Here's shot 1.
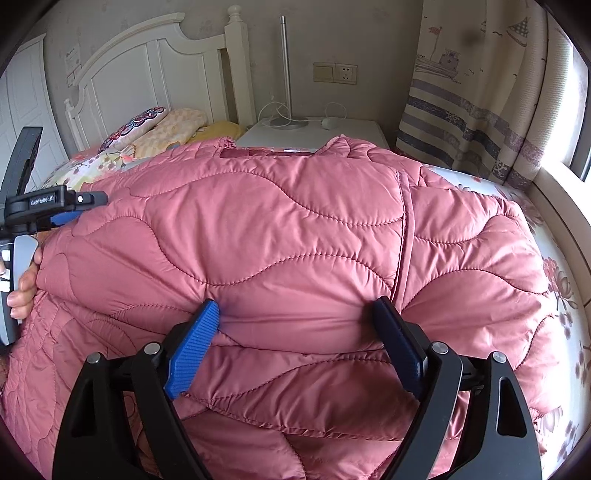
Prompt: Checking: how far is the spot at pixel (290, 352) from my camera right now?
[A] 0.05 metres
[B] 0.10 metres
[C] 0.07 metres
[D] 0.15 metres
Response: B

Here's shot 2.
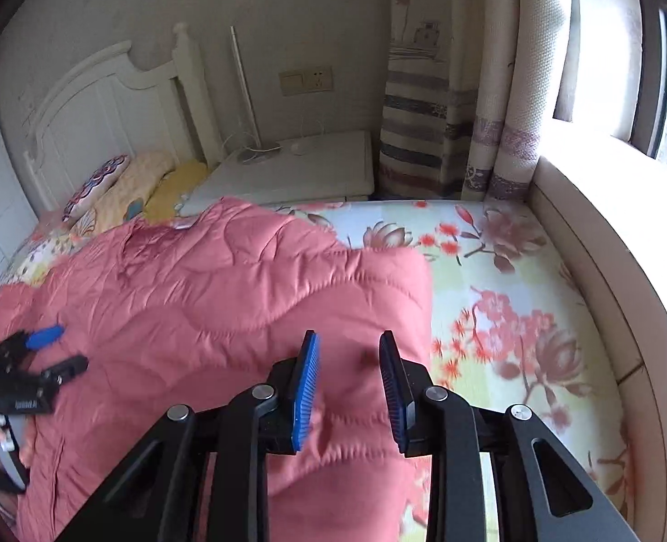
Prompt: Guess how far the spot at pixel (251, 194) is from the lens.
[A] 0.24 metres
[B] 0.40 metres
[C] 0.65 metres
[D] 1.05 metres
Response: C

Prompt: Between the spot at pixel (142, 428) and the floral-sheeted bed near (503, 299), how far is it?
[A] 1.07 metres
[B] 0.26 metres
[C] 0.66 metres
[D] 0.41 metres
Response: B

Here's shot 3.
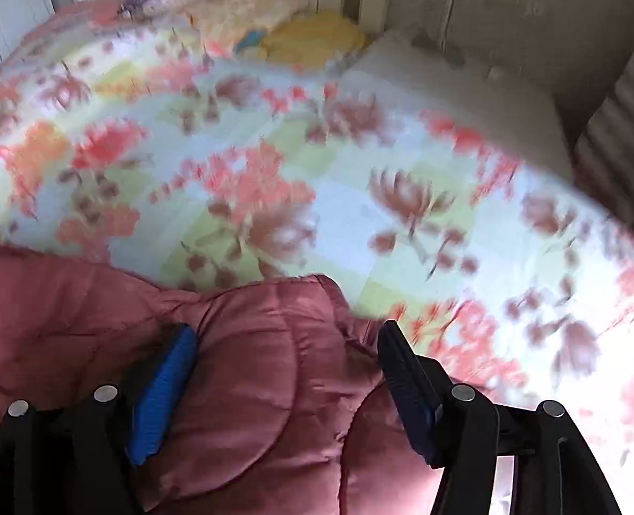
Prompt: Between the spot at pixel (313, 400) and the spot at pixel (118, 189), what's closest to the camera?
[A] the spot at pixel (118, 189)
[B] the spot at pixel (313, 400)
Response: B

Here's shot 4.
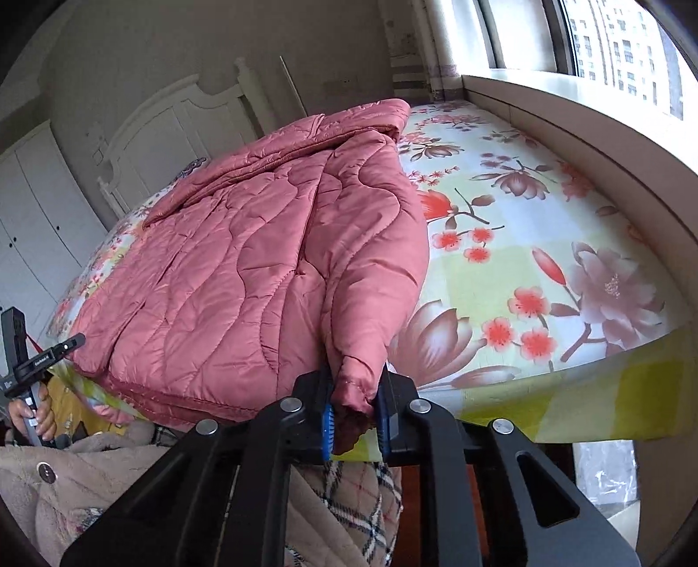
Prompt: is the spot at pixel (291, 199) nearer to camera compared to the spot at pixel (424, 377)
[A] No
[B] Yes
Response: A

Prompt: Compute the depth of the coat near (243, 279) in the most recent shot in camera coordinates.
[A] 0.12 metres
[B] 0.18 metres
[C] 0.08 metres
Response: B

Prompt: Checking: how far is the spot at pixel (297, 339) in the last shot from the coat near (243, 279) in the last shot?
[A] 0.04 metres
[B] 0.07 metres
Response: B

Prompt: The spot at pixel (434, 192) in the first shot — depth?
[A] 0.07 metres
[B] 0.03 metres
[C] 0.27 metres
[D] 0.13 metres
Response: D

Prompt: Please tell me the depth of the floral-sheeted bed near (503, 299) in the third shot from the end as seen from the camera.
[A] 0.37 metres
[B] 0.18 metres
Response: B

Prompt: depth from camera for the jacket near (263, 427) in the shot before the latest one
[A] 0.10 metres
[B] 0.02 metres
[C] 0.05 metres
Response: A

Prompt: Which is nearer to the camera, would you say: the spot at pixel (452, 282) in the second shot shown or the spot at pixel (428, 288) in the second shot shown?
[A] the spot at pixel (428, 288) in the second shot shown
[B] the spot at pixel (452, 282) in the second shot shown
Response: A

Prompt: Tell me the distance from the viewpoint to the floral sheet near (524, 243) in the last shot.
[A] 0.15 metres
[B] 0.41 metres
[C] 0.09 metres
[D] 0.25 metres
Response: A

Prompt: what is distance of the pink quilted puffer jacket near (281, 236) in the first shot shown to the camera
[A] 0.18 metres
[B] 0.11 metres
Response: B

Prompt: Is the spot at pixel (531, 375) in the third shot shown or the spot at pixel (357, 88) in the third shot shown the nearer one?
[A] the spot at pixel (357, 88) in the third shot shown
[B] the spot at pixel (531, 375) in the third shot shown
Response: B

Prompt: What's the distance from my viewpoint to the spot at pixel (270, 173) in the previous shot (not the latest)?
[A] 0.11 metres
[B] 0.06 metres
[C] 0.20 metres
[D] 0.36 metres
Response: C

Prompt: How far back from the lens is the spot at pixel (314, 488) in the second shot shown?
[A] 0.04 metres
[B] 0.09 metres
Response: B

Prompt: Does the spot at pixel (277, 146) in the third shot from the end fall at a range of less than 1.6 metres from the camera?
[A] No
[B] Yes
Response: B

